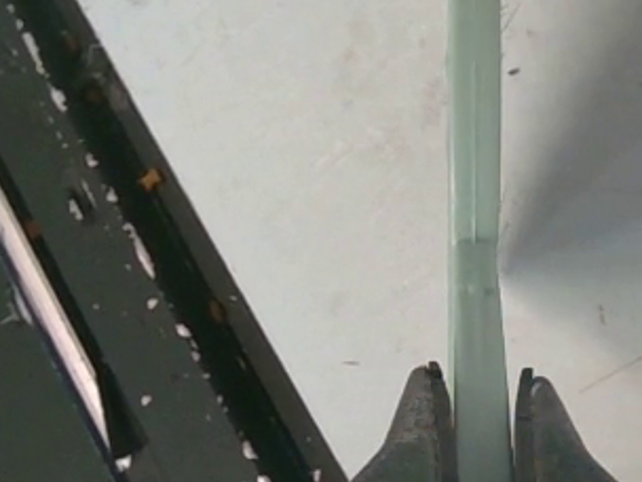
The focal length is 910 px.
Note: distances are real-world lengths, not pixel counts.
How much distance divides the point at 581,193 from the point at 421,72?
7.2 cm

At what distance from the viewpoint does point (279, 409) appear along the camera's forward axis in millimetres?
359

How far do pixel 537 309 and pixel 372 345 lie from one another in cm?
6.4

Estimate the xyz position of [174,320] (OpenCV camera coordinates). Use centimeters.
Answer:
(-5.5, 3.1, 37.3)

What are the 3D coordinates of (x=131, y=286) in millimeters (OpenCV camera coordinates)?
(-72, 19, 383)

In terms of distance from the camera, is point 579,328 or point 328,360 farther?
point 328,360

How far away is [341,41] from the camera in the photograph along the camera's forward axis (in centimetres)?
34.0

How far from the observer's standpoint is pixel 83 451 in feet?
1.28

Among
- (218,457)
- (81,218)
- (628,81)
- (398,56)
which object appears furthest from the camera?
(81,218)

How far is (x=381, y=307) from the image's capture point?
13.03 inches

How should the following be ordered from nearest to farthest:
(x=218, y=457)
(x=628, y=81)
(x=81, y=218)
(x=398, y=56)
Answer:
(x=628, y=81) → (x=398, y=56) → (x=218, y=457) → (x=81, y=218)

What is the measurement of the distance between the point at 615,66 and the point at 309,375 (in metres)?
0.16

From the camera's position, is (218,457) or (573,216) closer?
(573,216)

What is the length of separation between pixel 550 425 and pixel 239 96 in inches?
10.60

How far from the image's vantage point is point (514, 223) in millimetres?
306

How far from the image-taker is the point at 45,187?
0.41m

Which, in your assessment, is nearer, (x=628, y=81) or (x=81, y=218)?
(x=628, y=81)

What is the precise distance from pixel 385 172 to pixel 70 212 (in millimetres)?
142

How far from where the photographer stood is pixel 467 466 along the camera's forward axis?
9.9 centimetres

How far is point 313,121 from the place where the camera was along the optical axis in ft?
1.13

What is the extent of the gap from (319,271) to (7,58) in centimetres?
17.2

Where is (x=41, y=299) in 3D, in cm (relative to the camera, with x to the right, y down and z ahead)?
(-11.3, 2.5, 40.5)

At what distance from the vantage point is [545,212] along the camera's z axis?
0.985 feet
